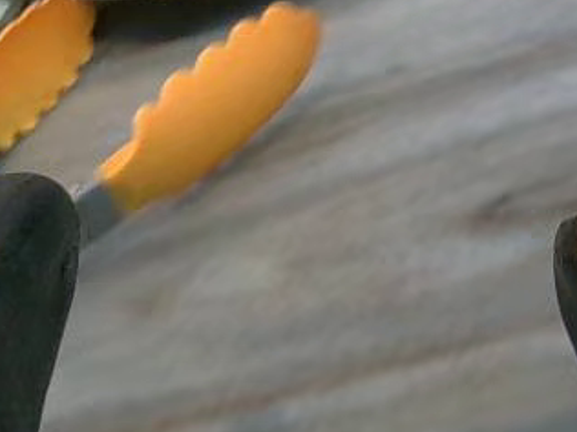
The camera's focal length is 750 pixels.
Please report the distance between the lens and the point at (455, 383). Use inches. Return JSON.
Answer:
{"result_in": 6.3}
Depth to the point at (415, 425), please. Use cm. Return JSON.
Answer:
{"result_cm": 15.5}
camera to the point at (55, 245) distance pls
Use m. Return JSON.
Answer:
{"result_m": 0.090}
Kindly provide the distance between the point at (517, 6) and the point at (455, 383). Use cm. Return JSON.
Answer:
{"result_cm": 16.1}
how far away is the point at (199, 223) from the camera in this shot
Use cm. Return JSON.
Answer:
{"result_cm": 21.2}
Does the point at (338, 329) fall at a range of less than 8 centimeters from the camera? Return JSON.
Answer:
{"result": false}
